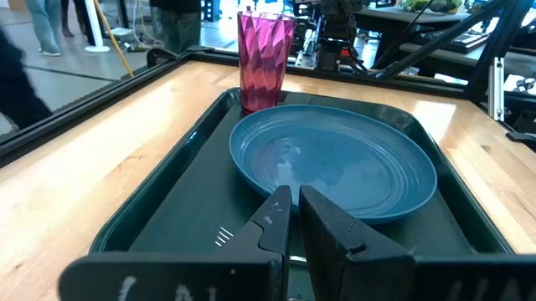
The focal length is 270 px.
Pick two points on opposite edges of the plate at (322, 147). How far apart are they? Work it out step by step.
True span ≈ 25.3 cm
Edge pixels: (230, 146), (436, 179)
Apparent span = √((436 - 230)² + (179 - 146)²) = 209 px
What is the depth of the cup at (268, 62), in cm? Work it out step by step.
True span ≈ 7.4 cm
Edge pixels: (239, 62), (286, 62)
Apparent span = 286 - 239 = 47 px
Depth = focal length · true span / apparent span = 270 · 7.4 / 47 = 42.5 cm
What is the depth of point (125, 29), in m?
3.959
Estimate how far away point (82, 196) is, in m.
0.293
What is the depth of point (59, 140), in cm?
36.9
